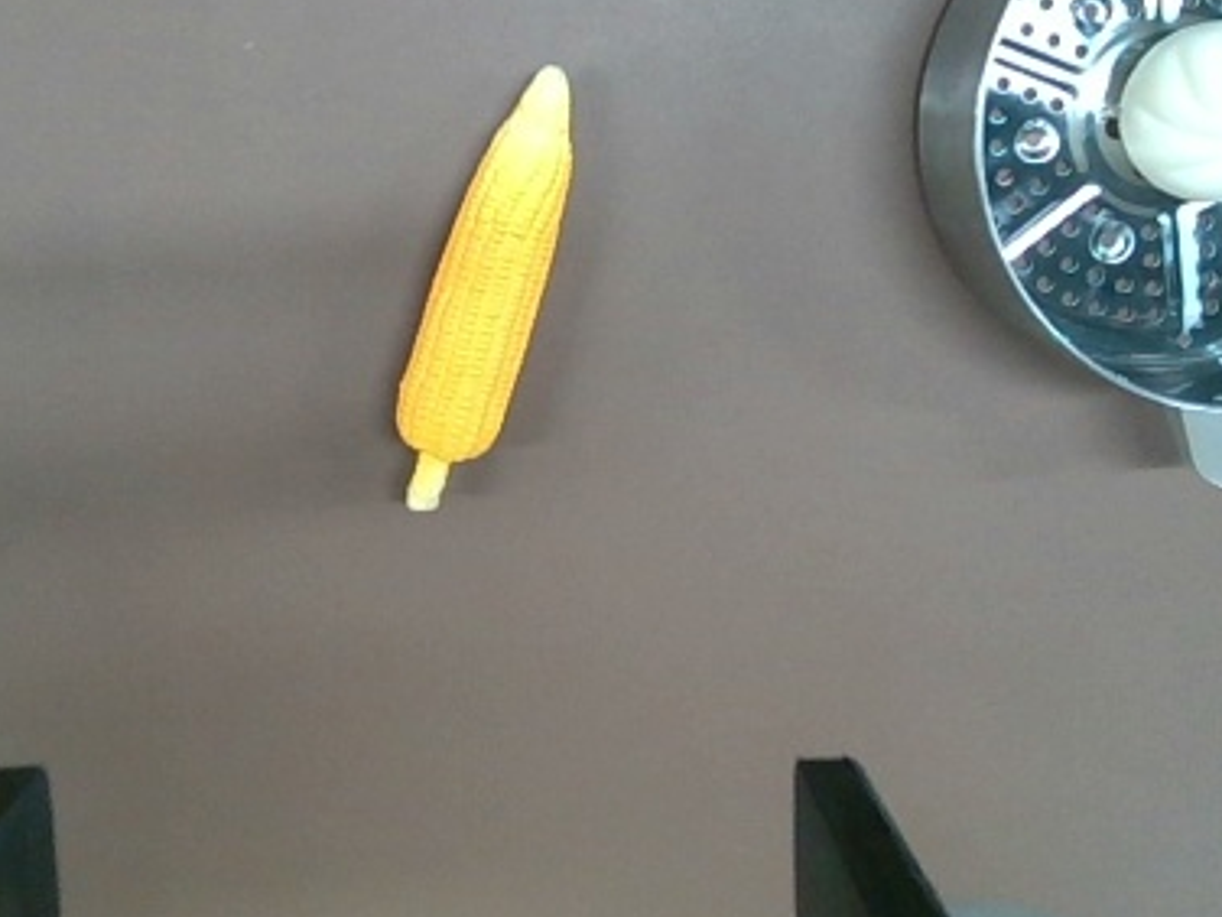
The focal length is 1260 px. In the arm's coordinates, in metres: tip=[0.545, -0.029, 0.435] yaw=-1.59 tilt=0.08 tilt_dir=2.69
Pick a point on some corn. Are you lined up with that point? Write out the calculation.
Corn: pixel (485, 287)
Where the gripper would land: (506, 292)
Error right in the image: about -0.009 m
Error up in the image: about 0.003 m
Image right, in the arm's axes = (cos(yaw), sin(yaw)) = (cos(-1.59), sin(-1.59)) = (-0.019, -1.000)
Image up, in the arm's axes = (-sin(yaw), cos(yaw)) = (1.000, -0.019)
Move = error right * image right + error up * image up = -0.009 * (-0.019, -1.000) + 0.003 * (1.000, -0.019) = (0.003, 0.009) m
Target = tip + move = (0.545, -0.029) + (0.003, 0.009) = (0.548, -0.020) m
Length of the move = sqrt(0.003^2 + 0.009^2) = 0.009 m
Lined up (within 0.02 m)? 0.009 < 0.02, so yes
